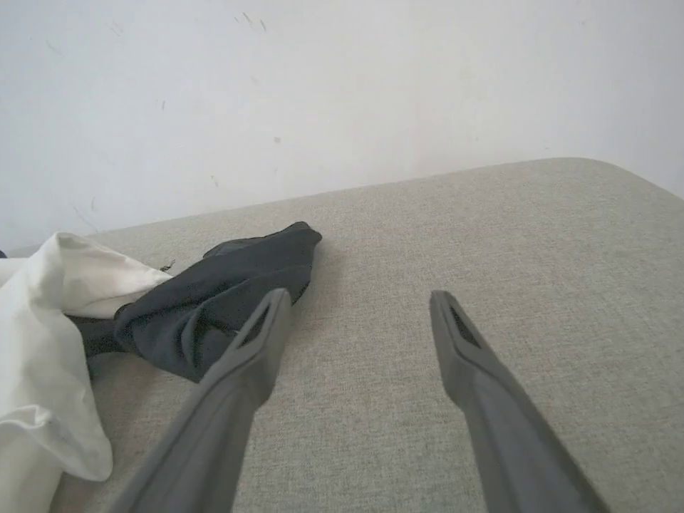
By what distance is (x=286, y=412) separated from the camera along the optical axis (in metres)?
0.188

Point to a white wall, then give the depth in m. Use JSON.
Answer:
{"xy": [335, 85], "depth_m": 0.503}

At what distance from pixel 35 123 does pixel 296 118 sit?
0.401 m

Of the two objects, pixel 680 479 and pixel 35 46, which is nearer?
pixel 680 479

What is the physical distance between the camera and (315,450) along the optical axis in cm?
17.1

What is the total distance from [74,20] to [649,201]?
710mm

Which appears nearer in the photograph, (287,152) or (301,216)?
(301,216)

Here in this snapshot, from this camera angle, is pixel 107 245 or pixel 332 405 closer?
pixel 332 405

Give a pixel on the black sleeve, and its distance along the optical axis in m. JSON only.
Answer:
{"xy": [213, 306], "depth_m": 0.208}

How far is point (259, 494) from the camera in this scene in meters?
0.161

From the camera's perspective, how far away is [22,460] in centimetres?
15.6

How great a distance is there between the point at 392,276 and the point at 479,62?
393 millimetres

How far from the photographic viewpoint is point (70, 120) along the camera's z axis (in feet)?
1.769

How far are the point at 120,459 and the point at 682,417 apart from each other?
27.9 centimetres

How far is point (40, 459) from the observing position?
163 mm

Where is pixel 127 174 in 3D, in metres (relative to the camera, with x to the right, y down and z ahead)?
(-0.354, -0.135, 0.590)

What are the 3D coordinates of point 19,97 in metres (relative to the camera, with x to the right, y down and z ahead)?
(-0.478, -0.235, 0.520)

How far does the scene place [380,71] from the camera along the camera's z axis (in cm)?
49.0

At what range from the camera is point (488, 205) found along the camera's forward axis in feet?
1.095
